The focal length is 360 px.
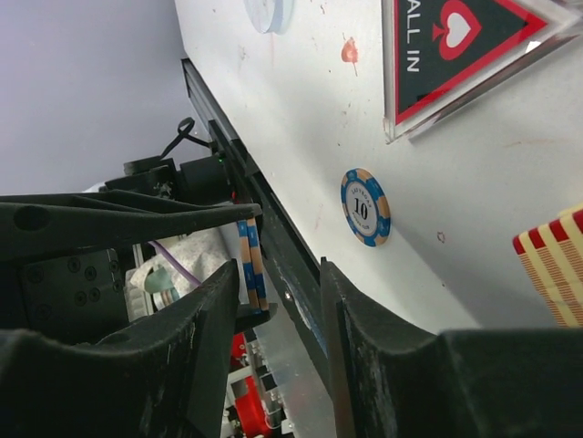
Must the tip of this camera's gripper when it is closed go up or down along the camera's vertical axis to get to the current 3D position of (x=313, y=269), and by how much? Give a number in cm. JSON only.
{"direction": "down", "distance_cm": 2.2}

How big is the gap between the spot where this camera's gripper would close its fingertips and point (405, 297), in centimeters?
6.4

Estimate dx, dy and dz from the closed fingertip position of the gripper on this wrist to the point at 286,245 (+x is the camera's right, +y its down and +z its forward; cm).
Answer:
(-0.1, 0.3, 19.2)

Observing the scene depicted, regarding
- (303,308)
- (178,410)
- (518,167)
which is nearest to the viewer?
(178,410)

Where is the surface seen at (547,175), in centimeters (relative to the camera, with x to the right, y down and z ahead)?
(6.3, -1.1, 8.7)

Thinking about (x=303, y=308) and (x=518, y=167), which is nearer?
(x=518, y=167)

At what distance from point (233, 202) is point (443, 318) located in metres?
0.362

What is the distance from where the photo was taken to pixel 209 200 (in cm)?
45.1

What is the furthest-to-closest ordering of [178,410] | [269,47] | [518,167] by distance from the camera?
1. [269,47]
2. [518,167]
3. [178,410]

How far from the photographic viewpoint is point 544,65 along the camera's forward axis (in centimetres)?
8.1

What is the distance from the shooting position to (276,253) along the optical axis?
1.249 feet

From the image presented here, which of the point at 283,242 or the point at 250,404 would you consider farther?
the point at 250,404

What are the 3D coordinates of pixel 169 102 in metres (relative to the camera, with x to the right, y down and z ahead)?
(-0.234, -0.222, 0.670)

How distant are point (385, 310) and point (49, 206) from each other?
0.108 m

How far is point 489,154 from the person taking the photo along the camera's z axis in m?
0.102

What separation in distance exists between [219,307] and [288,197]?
0.192 m

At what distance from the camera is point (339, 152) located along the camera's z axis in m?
0.188

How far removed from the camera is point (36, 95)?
570mm

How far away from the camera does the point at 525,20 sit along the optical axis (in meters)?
0.076

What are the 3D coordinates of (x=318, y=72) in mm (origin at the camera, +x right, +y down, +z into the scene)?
(12, -76, 182)

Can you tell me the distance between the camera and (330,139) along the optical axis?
0.192 meters

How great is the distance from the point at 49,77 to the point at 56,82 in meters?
0.011

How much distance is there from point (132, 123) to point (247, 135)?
0.413 meters

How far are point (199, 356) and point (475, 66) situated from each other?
0.327 feet

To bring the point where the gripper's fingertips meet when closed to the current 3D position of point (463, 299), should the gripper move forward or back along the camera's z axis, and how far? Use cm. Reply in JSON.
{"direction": "back", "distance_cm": 1.9}

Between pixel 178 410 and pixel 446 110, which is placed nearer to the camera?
pixel 178 410

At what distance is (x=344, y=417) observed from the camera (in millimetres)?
78
